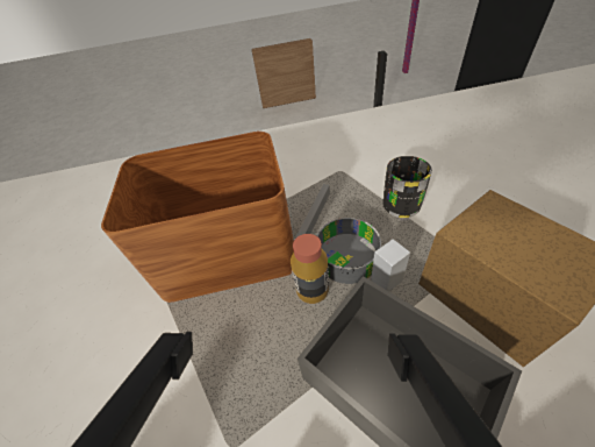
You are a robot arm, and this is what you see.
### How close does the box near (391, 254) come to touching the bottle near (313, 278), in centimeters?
About 5.4 cm.

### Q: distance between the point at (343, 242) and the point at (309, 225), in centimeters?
About 5.4 cm.

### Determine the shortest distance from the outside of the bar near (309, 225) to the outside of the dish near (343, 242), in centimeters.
About 2.2 cm.

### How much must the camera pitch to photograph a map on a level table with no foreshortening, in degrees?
About 43 degrees.

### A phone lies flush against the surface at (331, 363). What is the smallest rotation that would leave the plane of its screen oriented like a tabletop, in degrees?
About 0 degrees.

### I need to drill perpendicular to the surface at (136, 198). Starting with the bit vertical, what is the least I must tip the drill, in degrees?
About 90 degrees.

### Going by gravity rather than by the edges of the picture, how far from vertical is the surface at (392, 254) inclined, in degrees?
About 90 degrees.

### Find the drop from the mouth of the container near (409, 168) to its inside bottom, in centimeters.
About 6.5 cm.

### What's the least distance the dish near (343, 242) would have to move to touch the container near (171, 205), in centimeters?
About 2.7 cm.

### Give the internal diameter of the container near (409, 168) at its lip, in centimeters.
About 5.4 cm.

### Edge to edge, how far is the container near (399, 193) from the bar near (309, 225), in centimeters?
About 8.5 cm.

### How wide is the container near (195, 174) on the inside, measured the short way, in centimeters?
About 13.3 cm.

